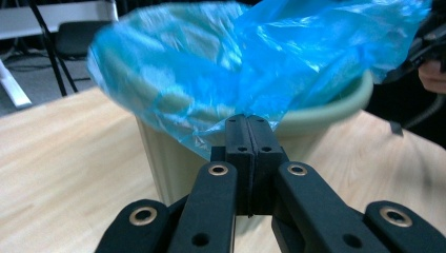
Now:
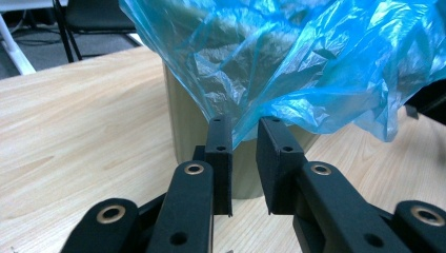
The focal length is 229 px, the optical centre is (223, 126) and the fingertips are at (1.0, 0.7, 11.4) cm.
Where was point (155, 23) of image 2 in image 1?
[120, 93]
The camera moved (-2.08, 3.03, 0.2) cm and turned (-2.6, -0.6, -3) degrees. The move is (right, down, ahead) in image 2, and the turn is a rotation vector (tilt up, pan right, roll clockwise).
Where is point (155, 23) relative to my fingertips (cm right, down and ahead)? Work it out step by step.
Match in image 1: (120, 93)
Lens distortion: small
Corrected for the turn = (120, 93) rotated by (2.6, 0.6, 3) degrees = (124, 77)
Disparity in y = 77 − 23 = 54 px
Pixels from centre = 77 − 126 = -49 px
Depth = (focal length × move down − pixels from centre × move ahead) / disparity = (229 × 3.03 − (-49) × 0.2) / 54 = (693.87 − (-9.8)) / 54 = 703.67 / 54 = 13.0 cm
Right of the camera = (x − centre x) × depth / focal length = (155 − 223) × 13.0 / 229 = -3.9 cm
Down from the camera = (y − centre y) × depth / focal length = (23 − 126) × 13.0 / 229 = -5.8 cm
Offset = (right, down, depth) − fingertips = (-3.9, -5.8, 13.0) − (1.0, 0.7, 11.4) = (-4.9, -6.5, 1.6) cm
Between the fingers? no
